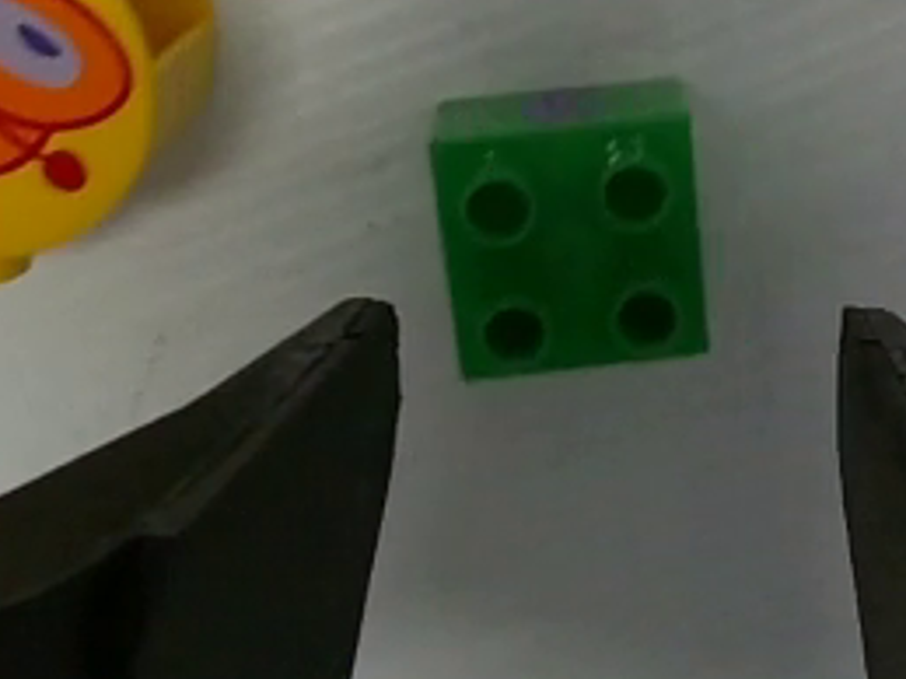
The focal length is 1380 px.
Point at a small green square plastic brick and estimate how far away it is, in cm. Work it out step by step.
Position in the image: (561, 187)
Endpoints: (555, 93), (585, 364)
Size in the image = √((585 − 555)² + (364 − 93)²) = 273 px
Real size ≈ 3.4 cm
Distance = focal length × real size ÷ size in the image = 1380 × 3.4 ÷ 273 = 17.2 cm
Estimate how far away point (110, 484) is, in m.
0.093
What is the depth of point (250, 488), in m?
0.098
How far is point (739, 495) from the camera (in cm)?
20.1
